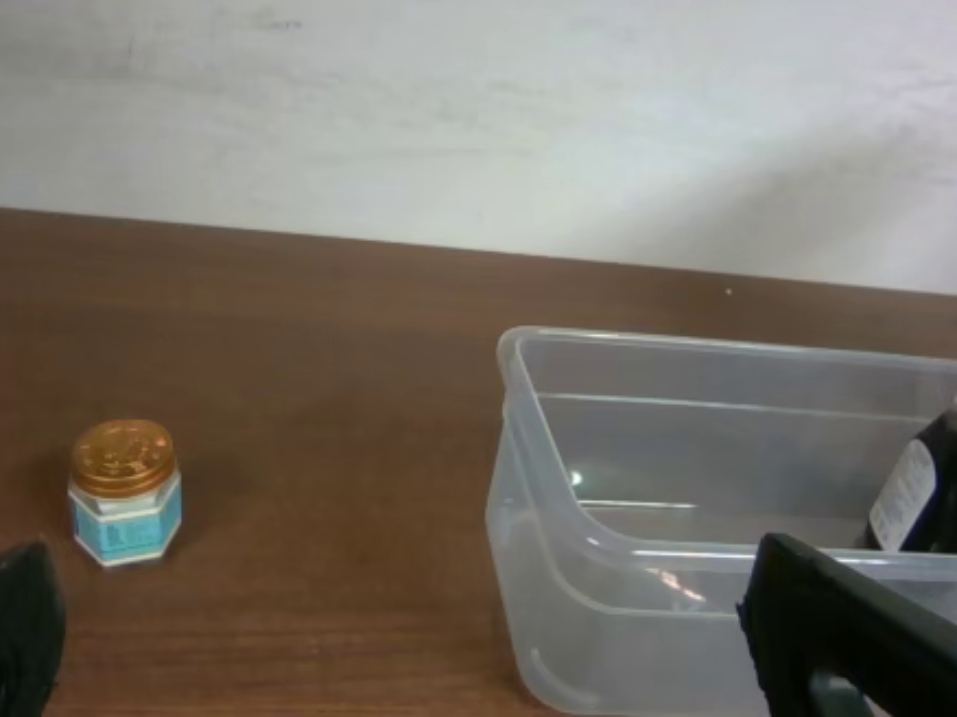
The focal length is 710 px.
If the bottle @ 944,497 is pushed straight away from the jar, which way does the bottle @ 944,497 slide in the image, left or right?
=> Right.
To put the jar on the opposite side of the bottle @ 944,497 in the camera's view, should it be moved left or right?
=> Right.
